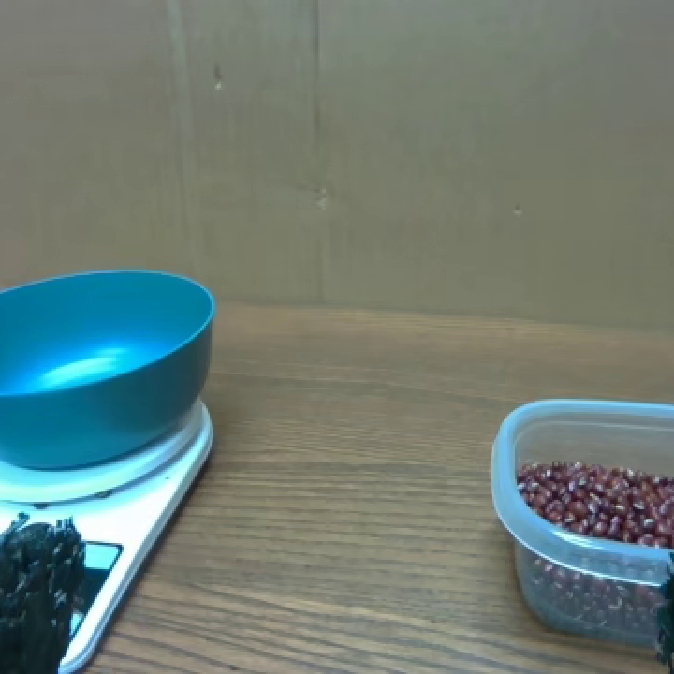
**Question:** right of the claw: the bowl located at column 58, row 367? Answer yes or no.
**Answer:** No

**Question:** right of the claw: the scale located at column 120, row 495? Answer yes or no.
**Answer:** No

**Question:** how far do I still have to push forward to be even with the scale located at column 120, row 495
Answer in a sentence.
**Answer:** Counting only the direction the gripper points, the scale located at column 120, row 495 is ahead of the jaw tips by 7.8 in.

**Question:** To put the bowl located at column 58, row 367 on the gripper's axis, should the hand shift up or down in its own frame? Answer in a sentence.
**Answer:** In gripper coordinates, pointing straight at the bowl located at column 58, row 367 requires the gripper to move down.

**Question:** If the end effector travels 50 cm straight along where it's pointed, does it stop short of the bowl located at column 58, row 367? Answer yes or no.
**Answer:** No

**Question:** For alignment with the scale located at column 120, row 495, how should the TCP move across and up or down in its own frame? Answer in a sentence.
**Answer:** To center the scale located at column 120, row 495 on the tool axis, the gripper moves 5.8 in left and 6.0 in down.

